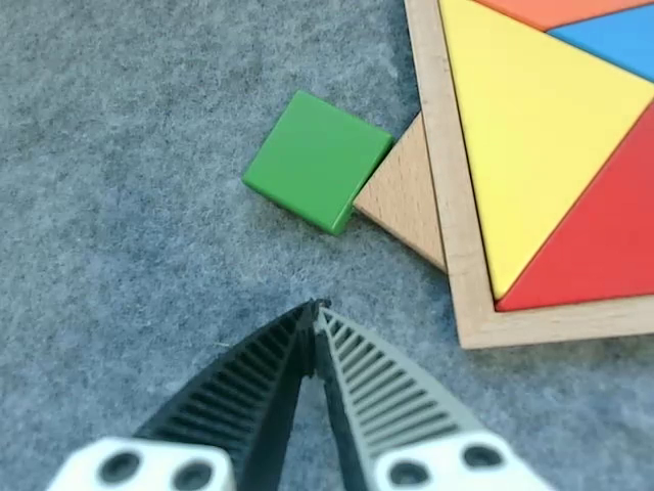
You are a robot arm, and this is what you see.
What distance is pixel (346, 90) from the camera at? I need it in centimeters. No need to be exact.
16 centimeters
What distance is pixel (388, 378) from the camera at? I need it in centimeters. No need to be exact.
10 centimeters
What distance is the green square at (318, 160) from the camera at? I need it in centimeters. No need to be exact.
14 centimeters
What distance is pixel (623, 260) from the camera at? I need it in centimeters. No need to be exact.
12 centimeters
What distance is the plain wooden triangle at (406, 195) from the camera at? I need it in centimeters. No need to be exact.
14 centimeters
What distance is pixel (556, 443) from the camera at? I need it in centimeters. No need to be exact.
12 centimeters
